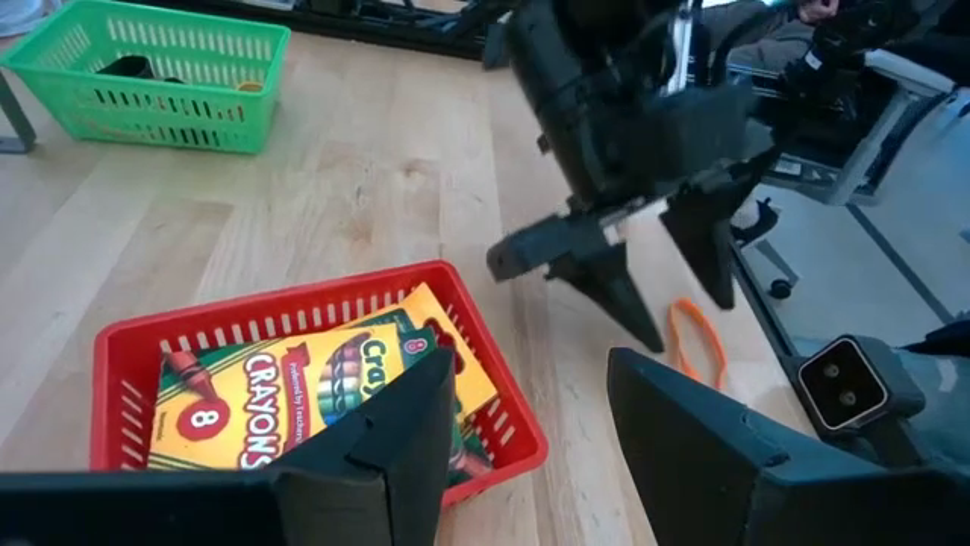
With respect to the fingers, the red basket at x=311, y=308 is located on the left.
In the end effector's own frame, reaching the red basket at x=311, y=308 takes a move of 9.4 cm to the left, 3.7 cm down and 11.4 cm forward.
